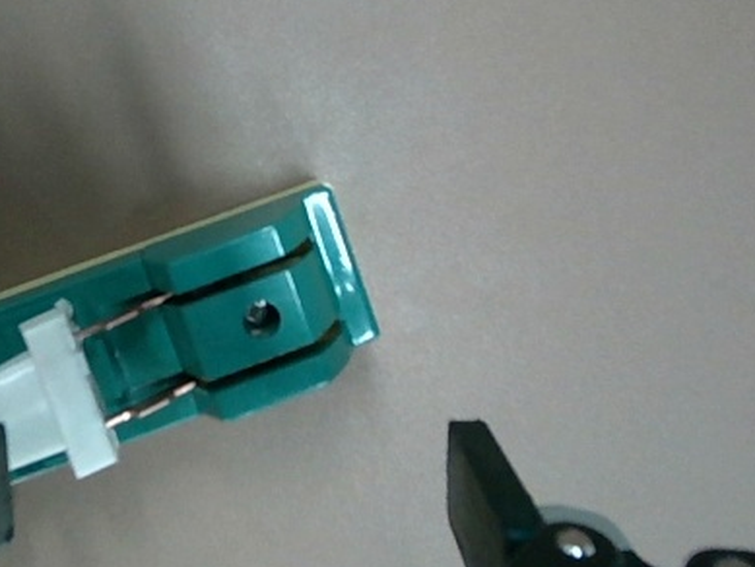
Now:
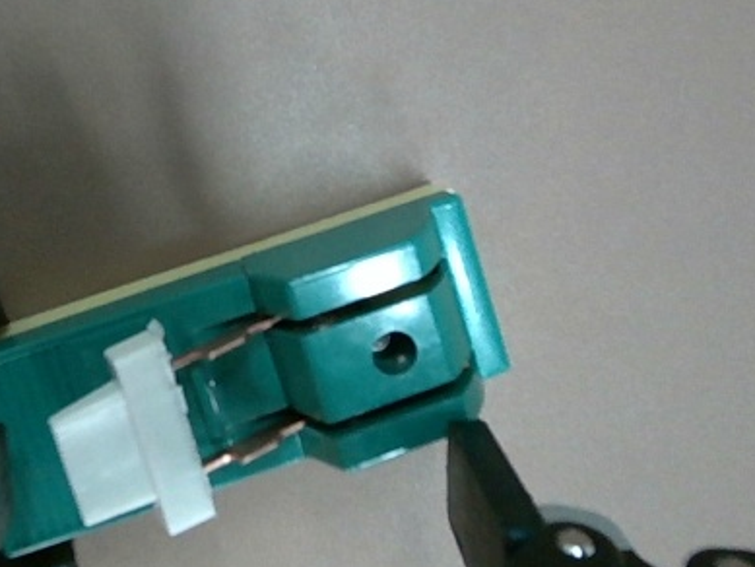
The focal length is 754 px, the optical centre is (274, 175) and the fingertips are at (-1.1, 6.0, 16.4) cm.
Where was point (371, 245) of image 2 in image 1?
[243, 231]
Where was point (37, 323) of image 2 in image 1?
out of view
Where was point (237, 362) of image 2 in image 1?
[137, 333]
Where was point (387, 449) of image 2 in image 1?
[258, 402]
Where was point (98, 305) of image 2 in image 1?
[23, 290]
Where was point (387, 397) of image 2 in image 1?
[257, 358]
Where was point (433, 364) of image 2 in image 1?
[296, 329]
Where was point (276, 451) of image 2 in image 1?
[169, 407]
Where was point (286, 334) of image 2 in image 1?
[174, 308]
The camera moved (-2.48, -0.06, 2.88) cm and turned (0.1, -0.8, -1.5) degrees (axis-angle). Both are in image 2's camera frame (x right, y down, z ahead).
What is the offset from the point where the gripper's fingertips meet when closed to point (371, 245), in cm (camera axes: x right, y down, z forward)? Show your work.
Same point in image 1: (243, 231)
Lens distortion: small
With the camera's turn undone = (243, 231) rotated by (-0.1, 0.8, 1.5) degrees = (252, 232)
Parallax in x = 252 - 371 = -119 px
Pixels from centre = 252 - 274 = -22 px
Depth = (focal length * move right - pixels from centre * move ahead) / parallax = (754 * (-2.48) - (-22) * 2.88) / (-119) = (-1869.92 - (-63.36)) / (-119) = -1806.56 / (-119) = 15.2 cm
Right of the camera = (x - centre x) * depth / focal length = (371 - 274) * 15.2 / 754 = 2.0 cm
Down from the camera = (y - centre y) * depth / focal length = (245 - 175) * 15.2 / 754 = 1.4 cm
From the fingertips = (right, down, depth) - fingertips = (2.0, 1.4, 15.2) - (-1.1, 6.0, 16.4) = (3.1, -4.6, -1.2) cm
Is that point where the fingertips would close? no
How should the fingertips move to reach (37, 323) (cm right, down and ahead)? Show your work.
Same point in image 1: out of view, so can't triangulate
Estimated depth ≈ 17.4 cm
Right of the camera = (x - centre x) * depth / focal length = (37 - 274) * 17.4 / 754 = -5.5 cm
Down from the camera = (y - centre y) * depth / focal length = (323 - 175) * 17.4 / 754 = 3.4 cm
From the fingertips = (right, down, depth) - fingertips = (-5.5, 3.4, 17.4) - (-1.1, 6.0, 16.4) = (-4.4, -2.6, 1.0) cm
Is that point where the fingertips would close? no
